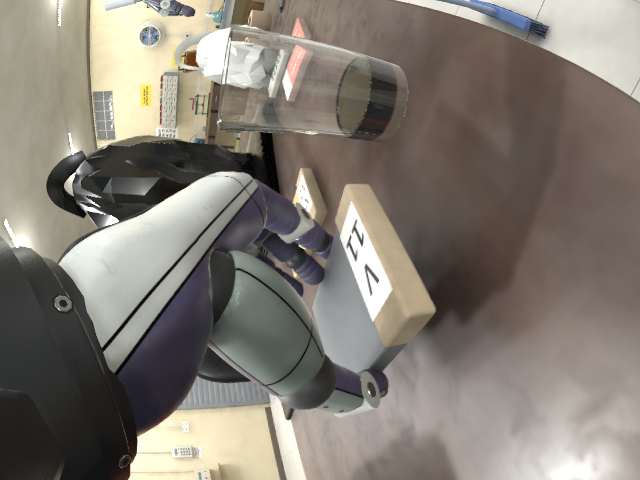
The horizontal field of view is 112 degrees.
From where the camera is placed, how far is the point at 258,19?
2.144ft

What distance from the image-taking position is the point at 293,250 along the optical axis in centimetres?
18.6

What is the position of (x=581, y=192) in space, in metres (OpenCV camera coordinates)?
(0.096, -0.018, 0.093)

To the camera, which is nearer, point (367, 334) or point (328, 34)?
point (367, 334)

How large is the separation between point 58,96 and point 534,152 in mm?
5092

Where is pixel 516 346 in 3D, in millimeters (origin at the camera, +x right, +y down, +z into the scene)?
(86, 47, 120)

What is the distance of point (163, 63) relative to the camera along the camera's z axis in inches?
172.46

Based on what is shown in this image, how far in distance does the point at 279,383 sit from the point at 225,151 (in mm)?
573

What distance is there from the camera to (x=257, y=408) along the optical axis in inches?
166.51

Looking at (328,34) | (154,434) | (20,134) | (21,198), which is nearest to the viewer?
(328,34)

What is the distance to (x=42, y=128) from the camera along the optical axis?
286.3 cm

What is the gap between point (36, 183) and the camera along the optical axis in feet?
9.505

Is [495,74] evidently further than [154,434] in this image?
No

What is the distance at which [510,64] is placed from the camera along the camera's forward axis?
11.8 cm

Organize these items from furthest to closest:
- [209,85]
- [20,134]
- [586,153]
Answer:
[209,85] > [20,134] > [586,153]

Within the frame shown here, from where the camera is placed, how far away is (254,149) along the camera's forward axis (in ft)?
1.991

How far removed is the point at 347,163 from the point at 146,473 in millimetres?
4769

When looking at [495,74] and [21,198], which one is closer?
[495,74]

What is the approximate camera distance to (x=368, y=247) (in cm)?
13.5

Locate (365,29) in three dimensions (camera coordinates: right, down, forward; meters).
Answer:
(0.040, -0.184, 0.244)

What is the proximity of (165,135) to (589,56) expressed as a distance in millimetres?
6139

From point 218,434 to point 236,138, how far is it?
471.6 centimetres

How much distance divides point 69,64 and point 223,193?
5339 mm
